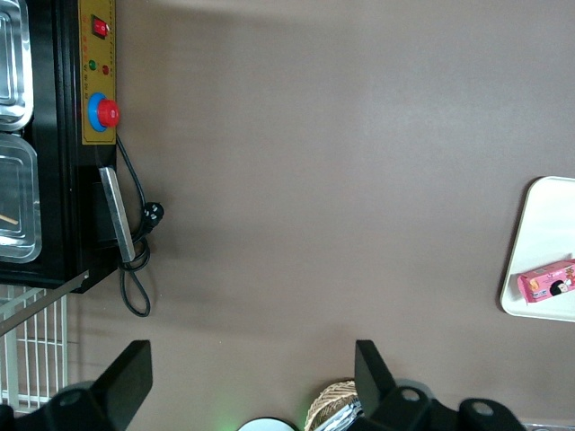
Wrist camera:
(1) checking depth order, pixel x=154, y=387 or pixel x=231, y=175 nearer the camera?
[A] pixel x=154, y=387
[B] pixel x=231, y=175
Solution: B
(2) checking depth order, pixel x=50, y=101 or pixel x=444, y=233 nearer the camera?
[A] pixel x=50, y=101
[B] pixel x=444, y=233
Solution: A
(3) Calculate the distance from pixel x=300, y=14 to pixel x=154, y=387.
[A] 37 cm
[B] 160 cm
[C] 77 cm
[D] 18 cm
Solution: C
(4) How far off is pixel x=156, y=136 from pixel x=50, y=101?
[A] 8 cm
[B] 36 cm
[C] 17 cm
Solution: C
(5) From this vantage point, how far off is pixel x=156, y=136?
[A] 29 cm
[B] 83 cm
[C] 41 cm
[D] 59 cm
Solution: D
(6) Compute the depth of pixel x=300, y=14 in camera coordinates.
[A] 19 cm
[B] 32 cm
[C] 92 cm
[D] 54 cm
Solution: D
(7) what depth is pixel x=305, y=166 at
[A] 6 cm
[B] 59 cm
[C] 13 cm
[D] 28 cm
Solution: B
